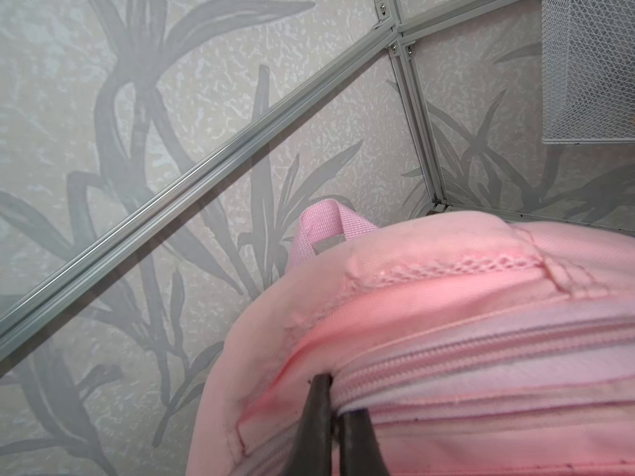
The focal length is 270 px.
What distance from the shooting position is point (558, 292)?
75 millimetres

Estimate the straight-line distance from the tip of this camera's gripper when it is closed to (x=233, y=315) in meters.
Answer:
0.410

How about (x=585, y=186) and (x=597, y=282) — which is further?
(x=585, y=186)

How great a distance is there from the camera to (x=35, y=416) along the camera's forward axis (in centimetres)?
34.9

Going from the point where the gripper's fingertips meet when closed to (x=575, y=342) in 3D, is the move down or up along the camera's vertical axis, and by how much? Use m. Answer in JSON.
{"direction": "up", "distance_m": 0.022}

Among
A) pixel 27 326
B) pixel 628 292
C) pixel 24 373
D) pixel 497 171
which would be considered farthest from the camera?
pixel 497 171

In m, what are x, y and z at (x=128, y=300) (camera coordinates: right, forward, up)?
(-0.252, 0.379, -0.079)

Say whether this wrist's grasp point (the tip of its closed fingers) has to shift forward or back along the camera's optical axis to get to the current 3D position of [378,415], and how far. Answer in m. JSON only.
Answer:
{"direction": "back", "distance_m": 0.020}

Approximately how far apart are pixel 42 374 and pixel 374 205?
1.893 ft

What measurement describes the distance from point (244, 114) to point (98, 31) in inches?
6.61

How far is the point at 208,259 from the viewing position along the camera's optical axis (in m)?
0.427

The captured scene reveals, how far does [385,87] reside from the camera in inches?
21.72

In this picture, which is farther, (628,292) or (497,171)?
(497,171)

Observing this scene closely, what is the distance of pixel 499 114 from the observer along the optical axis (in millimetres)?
483

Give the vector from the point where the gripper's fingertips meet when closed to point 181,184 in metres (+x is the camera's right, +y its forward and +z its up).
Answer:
(-0.180, 0.261, 0.114)

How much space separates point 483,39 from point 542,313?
53.0 centimetres

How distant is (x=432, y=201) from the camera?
723 millimetres

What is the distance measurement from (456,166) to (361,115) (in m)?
0.275

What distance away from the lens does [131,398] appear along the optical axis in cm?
40.7

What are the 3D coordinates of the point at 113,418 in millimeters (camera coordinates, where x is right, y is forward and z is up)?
(-286, 398, -238)

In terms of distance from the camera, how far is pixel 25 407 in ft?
1.122

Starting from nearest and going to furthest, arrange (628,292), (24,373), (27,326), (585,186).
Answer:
(628,292) → (27,326) → (24,373) → (585,186)

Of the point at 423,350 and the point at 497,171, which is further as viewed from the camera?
the point at 497,171

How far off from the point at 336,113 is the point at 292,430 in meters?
0.498

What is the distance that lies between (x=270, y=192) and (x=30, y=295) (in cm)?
30.1

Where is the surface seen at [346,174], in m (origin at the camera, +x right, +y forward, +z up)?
(0.061, 0.545, 0.122)

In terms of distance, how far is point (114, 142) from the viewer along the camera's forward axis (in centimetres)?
33.6
